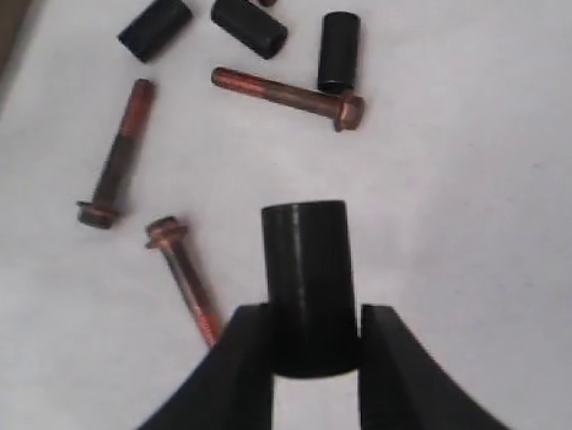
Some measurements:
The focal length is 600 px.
Checking: how far is the white cloth at (529, 240) from my camera right now? Roughly is fine.
around 10in
How far off is the white cloth at (529, 240) from the black sleeve at (307, 258)? Roughly is fine.
around 7in
I'd like to know the distance between the spot at (86, 179) and the upright-lying sleeve at (339, 50). Roughly is fine.
around 5in
I'd like the distance from the camera to the crosswise bolt at (284, 95). Roughly is fine.
around 11in
